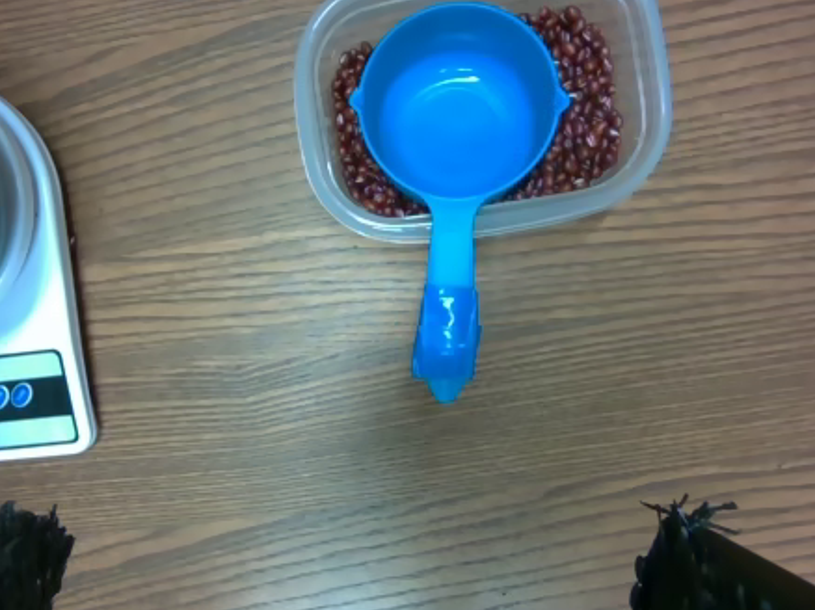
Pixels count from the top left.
what correction lines the end effector up with the blue scoop located at (x=462, y=101)? horizontal and vertical
A rough figure will do. Right: 49mm / up: 50mm
Q: in the end effector's frame, how should the end effector translate to align with the bowl located at (x=639, y=103)? A rough figure will do. Right: 123mm / up: 52mm
How far is it, along the gripper's heading, from the fingertips to the bowl located at (x=639, y=103)? A rough figure will do. 214mm
What forward advance puts the fingertips level with the blue scoop located at (x=462, y=101)? A rough figure will do. 247mm
